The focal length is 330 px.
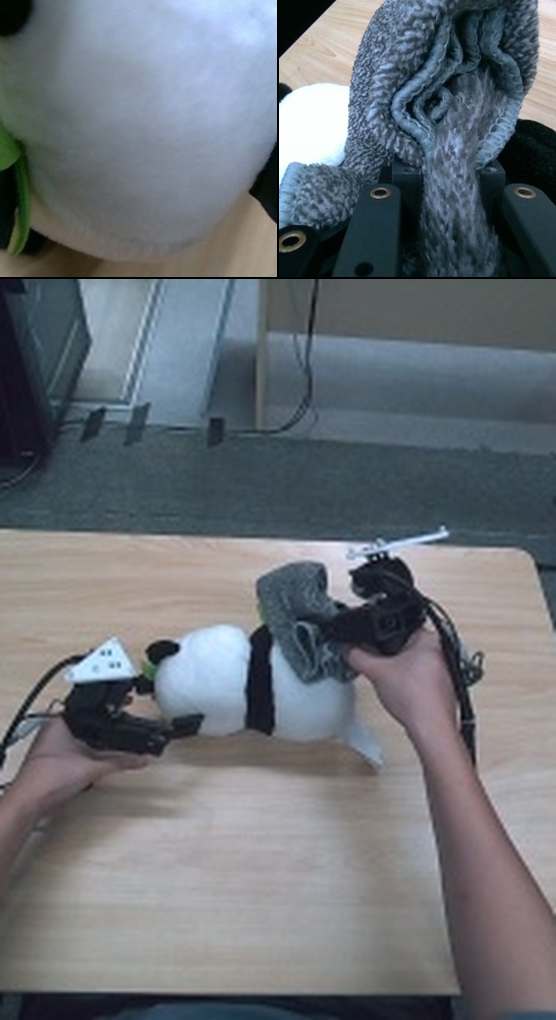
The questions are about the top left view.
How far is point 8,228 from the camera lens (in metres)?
0.08

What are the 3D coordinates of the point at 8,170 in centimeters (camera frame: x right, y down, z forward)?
(-3.2, 0.8, 7.9)

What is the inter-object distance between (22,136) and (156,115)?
3.0 cm

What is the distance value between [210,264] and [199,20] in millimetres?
115

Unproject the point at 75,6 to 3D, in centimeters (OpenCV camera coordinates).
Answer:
(-1.2, -2.5, 6.2)

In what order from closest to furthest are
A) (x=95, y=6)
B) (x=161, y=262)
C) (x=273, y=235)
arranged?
(x=95, y=6) → (x=161, y=262) → (x=273, y=235)

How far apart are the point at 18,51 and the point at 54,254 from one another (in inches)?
3.67

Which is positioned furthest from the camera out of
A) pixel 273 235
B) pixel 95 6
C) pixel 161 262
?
pixel 273 235

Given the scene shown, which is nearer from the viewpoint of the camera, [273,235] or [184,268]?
[184,268]

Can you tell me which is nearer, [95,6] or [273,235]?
[95,6]

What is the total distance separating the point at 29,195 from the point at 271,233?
13.1 centimetres

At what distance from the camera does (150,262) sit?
143 mm

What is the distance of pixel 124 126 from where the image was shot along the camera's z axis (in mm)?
73

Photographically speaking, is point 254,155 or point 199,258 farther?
point 199,258

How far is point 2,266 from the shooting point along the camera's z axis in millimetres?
124

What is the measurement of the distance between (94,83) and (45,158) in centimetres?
2.0

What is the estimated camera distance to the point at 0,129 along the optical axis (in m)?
0.07

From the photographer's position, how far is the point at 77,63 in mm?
67

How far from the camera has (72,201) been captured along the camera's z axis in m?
0.08

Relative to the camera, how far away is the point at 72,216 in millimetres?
80

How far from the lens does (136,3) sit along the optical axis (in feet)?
0.21

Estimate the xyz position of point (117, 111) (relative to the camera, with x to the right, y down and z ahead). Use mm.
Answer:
(-5, -6, 71)

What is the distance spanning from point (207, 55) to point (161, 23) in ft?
0.04
